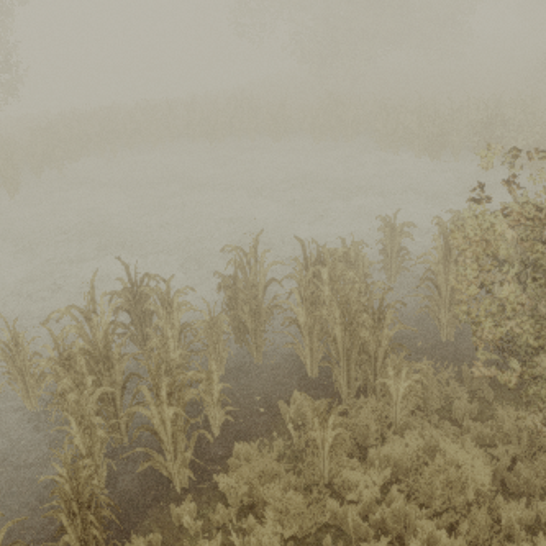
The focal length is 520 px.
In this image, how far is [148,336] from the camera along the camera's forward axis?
28.1 feet

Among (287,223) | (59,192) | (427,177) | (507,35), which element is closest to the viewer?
(287,223)

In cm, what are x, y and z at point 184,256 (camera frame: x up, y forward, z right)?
(44, 1266, -221)

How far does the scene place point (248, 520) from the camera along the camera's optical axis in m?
5.76

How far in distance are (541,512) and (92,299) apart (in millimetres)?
5784

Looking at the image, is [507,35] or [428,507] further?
[507,35]

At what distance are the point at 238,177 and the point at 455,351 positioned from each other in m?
11.6

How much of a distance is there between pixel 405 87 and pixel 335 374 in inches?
1096

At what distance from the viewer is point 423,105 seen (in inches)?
772

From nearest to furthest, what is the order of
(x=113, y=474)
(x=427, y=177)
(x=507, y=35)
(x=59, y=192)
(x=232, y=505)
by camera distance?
(x=232, y=505), (x=113, y=474), (x=427, y=177), (x=59, y=192), (x=507, y=35)

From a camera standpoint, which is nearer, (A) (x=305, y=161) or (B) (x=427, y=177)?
(B) (x=427, y=177)

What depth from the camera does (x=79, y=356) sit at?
6.26 metres

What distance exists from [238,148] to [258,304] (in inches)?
594

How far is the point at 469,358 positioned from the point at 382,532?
11.4 ft

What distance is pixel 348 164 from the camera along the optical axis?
18819 millimetres

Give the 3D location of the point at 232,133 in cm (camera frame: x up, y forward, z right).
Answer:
(686, 2505, -209)

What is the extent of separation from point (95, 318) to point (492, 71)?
108 feet

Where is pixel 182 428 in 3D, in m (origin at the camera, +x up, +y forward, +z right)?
(-1.76, 6.07, -1.07)

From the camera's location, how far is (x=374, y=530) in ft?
19.1

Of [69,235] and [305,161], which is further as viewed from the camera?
[305,161]

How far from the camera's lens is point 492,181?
1603 cm
